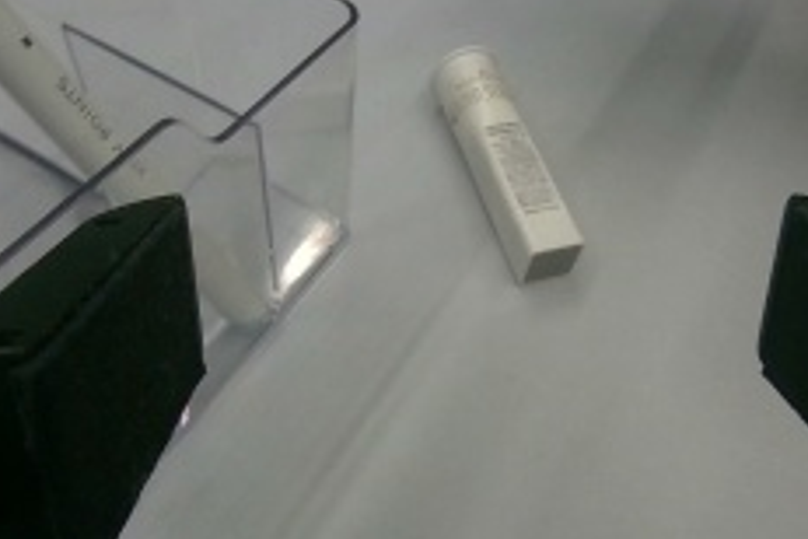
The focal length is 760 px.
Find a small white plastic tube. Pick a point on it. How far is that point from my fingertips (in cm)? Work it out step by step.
Where the fingertips would meet: at (463, 240), depth ≈ 10.8 cm
Small white plastic tube: at (536, 229), depth ≈ 23.9 cm
Forward = object depth - fingertip depth = 23.9 - 10.8 = 13.1 cm
Right of the fingertips ≈ 2.9 cm
Down from the fingertips ≈ -0.9 cm
Distance = √(forward² + right² + down²) = √(13.1² + 2.9² + (-0.9)²) = 13.4 cm
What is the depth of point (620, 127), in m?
0.299
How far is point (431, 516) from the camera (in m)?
0.206
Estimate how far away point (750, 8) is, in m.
0.353
